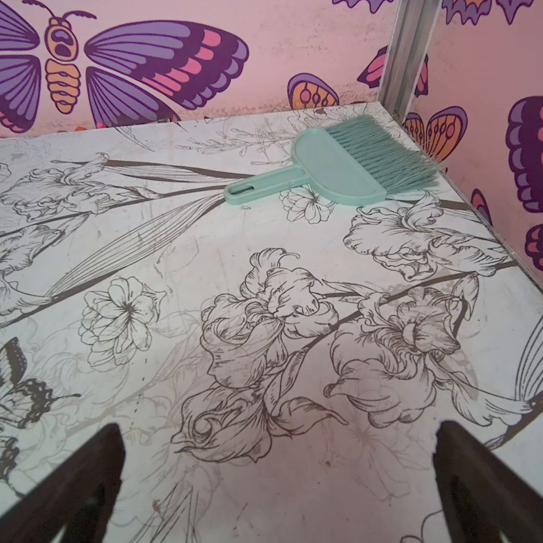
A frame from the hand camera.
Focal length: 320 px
> Find the gripper displacement, left-right and up-down in the camera view, that aligns it with the green hand brush at [341, 167].
A: right: 5.8cm and up: 1.9cm B: left: 5.8cm and up: 1.9cm
A
> Ignoring left-right and up-down, how far ahead of the fingers along the tool axis is the green hand brush at [341, 167]?
A: 12.2cm B: 25.9cm
B
